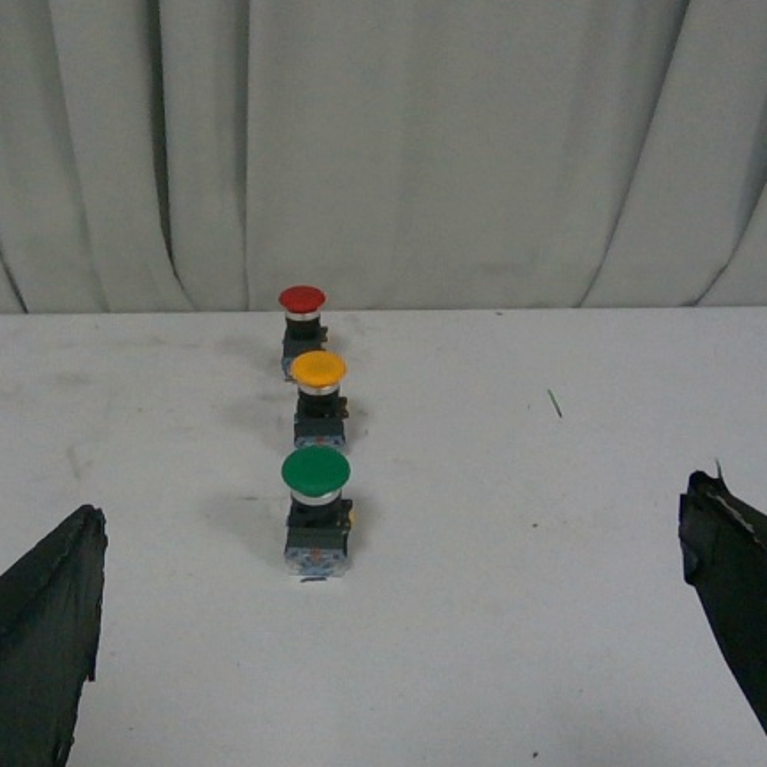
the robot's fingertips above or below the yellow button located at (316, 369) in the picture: below
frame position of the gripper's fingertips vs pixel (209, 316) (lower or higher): lower
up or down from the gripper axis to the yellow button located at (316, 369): down
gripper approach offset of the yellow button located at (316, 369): 33 cm
